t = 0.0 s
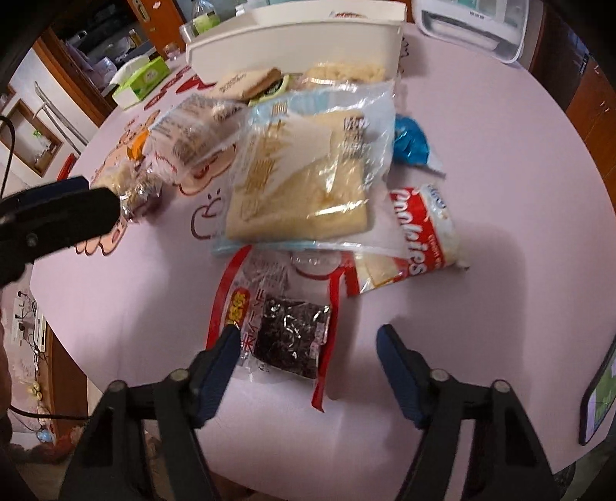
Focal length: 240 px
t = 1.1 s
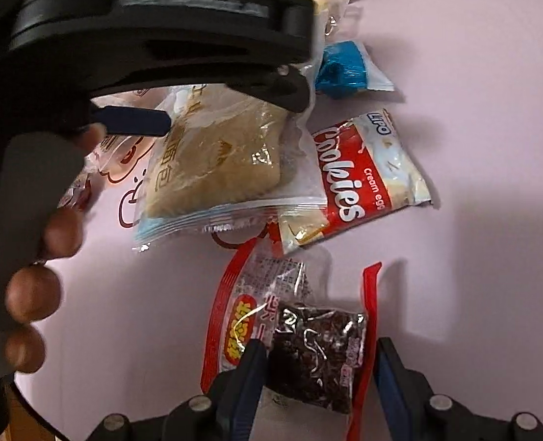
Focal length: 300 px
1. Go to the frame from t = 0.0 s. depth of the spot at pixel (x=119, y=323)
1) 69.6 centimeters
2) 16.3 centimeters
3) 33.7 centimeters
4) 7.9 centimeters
2
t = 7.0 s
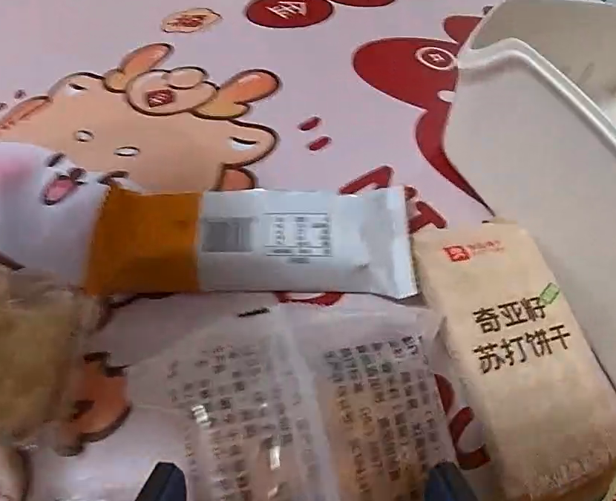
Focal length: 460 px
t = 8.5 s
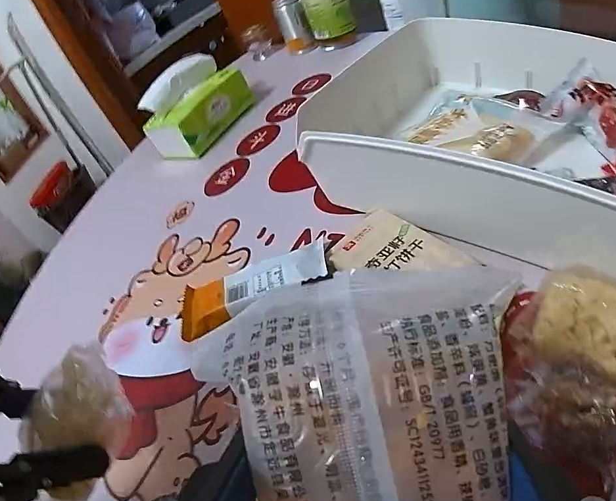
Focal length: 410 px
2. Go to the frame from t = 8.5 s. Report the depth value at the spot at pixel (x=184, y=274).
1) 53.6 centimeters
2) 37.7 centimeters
2
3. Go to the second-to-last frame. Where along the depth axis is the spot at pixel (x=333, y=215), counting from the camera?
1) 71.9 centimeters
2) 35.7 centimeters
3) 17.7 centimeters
3
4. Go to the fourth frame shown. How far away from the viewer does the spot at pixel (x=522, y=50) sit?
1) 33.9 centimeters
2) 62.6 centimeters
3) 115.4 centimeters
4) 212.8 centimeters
1
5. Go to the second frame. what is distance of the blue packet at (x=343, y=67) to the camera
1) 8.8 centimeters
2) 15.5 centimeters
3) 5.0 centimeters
2
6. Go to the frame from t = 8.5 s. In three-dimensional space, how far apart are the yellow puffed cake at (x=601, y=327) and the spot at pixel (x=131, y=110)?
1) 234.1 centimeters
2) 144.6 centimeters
2
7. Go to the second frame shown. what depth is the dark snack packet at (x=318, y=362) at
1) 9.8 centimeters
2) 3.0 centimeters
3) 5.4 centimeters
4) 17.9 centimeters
1
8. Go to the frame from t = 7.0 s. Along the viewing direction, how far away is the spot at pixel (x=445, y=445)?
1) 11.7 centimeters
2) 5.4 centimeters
1
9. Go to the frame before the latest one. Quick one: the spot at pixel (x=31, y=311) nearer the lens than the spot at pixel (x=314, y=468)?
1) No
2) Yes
1
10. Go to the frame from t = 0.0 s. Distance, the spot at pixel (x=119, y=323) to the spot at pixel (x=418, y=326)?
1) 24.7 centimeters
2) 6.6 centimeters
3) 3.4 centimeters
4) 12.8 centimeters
1
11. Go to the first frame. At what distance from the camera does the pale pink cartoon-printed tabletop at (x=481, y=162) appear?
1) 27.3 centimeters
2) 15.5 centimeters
2
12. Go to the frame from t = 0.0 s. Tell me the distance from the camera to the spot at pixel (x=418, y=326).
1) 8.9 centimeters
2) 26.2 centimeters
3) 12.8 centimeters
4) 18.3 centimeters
3
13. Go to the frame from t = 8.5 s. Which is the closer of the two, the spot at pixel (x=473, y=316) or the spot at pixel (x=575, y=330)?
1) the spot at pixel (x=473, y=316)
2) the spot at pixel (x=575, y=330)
1
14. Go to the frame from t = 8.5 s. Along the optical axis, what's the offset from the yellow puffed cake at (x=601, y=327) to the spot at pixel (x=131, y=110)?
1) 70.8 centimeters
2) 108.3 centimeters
2
